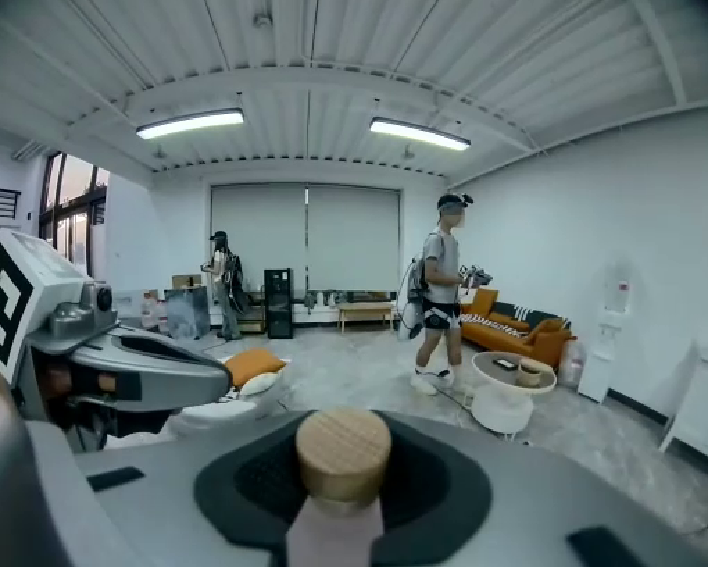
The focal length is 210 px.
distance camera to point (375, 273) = 3.76 m.
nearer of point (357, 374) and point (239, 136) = Point (357, 374).
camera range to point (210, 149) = 2.41 m.
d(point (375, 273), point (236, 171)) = 2.91 m.
